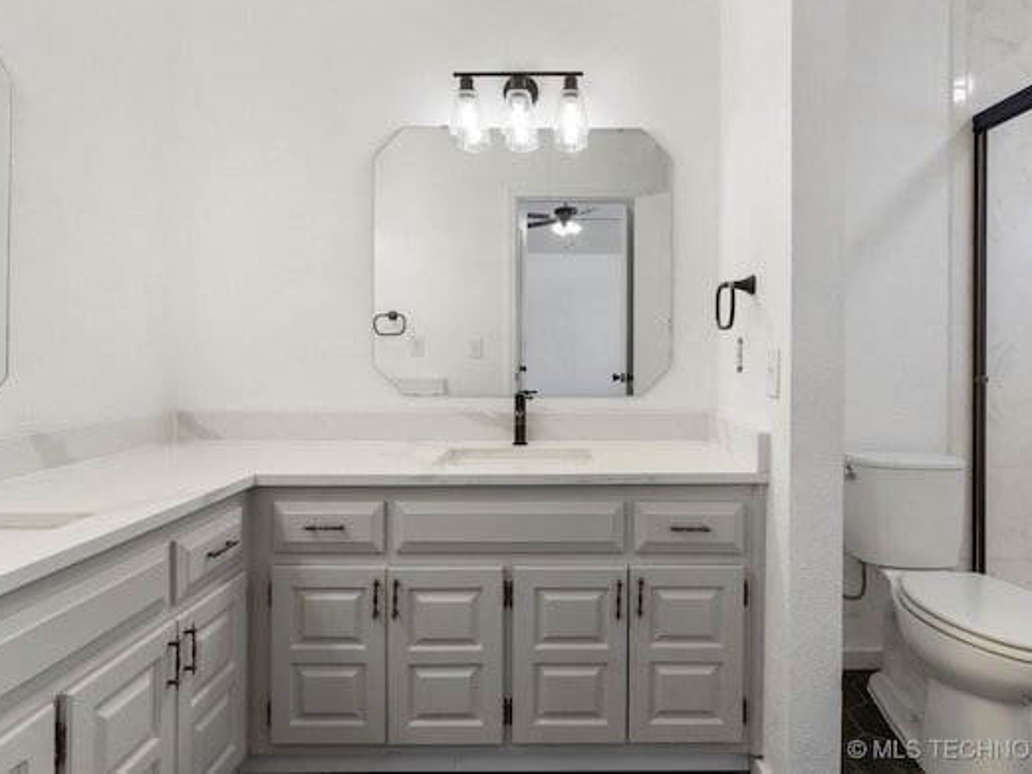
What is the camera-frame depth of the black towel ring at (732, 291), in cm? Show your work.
Opposite edges: (731, 280), (731, 329)
Physical size across the view ≈ 14.0 cm
Apparent size = 329 − 280 = 49 px
Focal length ≈ 680 px
Depth = focal length × physical size ÷ apparent size = 680 × 14.0 ÷ 49 = 194.3 cm
